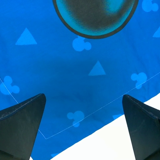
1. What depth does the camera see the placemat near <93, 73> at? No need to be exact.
0.26 m.
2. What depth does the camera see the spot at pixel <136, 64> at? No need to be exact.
0.26 m.
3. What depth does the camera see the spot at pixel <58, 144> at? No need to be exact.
0.28 m.
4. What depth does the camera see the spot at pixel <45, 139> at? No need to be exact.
0.27 m.
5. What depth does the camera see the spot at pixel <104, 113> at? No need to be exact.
0.27 m.
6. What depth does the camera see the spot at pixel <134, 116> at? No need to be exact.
0.11 m.
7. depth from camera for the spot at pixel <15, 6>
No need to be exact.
0.22 m.
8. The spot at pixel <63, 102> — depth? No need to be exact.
0.26 m.
